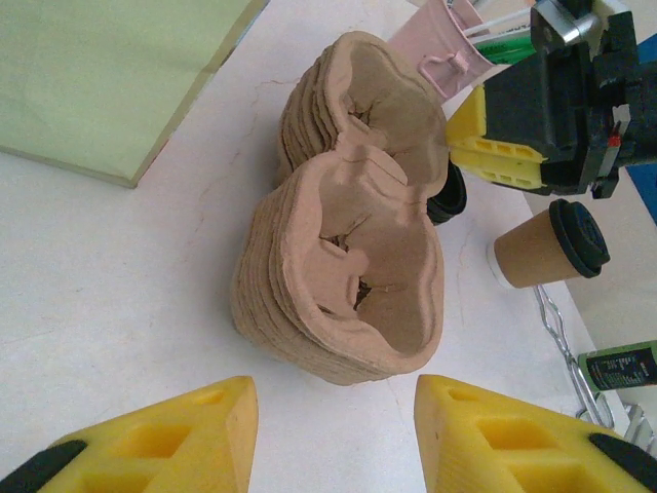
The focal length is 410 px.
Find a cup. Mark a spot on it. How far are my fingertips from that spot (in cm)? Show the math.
Where the fingertips would meet: pixel (335, 396), depth ≈ 9.4 cm
Cup: pixel (559, 245), depth ≈ 40.0 cm
Ahead = object depth − fingertip depth = 40.0 − 9.4 = 30.6 cm
Right of the fingertips ≈ 22.9 cm
Down from the fingertips ≈ -3.5 cm
Straight-line distance = √(ahead² + right² + down²) = √(30.6² + 22.9² + (-3.5)²) = 38.4 cm
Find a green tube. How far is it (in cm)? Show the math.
Location: (623, 367)
Opposite edges: (616, 347), (622, 387)
Apparent size = √((622 − 616)² + (387 − 347)²) = 40 px
True size ≈ 4.7 cm
Distance = focal length × true size / apparent size = 410 × 4.7 / 40 = 48.2 cm
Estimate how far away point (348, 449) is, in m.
0.253
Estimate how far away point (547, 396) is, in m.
0.441
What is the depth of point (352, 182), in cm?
22.6
